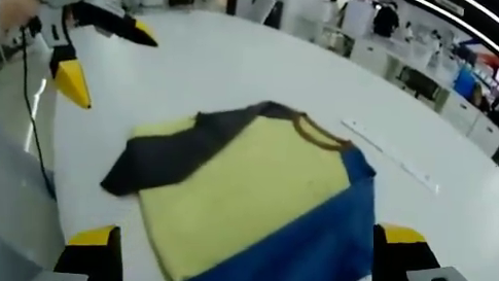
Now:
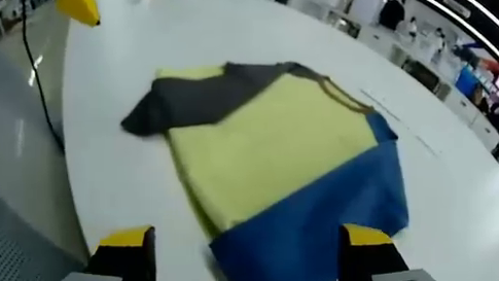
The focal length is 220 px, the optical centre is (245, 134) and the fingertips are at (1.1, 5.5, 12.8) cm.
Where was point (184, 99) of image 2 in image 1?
[154, 158]
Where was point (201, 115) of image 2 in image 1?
[167, 175]
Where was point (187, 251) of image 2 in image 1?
out of view
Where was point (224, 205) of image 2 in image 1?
[180, 261]
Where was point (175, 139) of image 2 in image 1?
[144, 200]
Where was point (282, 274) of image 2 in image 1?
out of view
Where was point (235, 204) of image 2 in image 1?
[191, 260]
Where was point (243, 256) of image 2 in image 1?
out of view
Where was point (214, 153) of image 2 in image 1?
[178, 211]
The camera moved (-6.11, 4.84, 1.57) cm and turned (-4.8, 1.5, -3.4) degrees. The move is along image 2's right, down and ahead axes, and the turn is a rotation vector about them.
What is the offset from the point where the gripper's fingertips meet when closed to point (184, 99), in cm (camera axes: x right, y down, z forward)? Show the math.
Match in image 1: (154, 158)
Lens distortion: too large to triangulate
Estimated depth ≈ 27.8 cm
Right of the camera ≈ -8.0 cm
Down from the camera ≈ -4.6 cm
From the fingertips = (right, down, depth) − fingertips = (-8.0, -4.6, 27.8) − (1.1, 5.5, 12.8) = (-9.1, -10.1, 15.0) cm
Between the fingers? no
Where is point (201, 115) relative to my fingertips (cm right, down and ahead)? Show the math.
Match in image 1: (167, 175)
Lens distortion: too large to triangulate
Estimated depth ≈ 26.8 cm
Right of the camera = (x − centre x) × depth ÷ focal length = (201 − 245) × 26.8 ÷ 220 = -5.4 cm
Down from the camera = (y − centre y) × depth ÷ focal length = (115 − 134) × 26.8 ÷ 220 = -2.3 cm
From the fingertips = (right, down, depth) − fingertips = (-5.4, -2.3, 26.8) − (1.1, 5.5, 12.8) = (-6.5, -7.8, 14.0) cm
Between the fingers? no
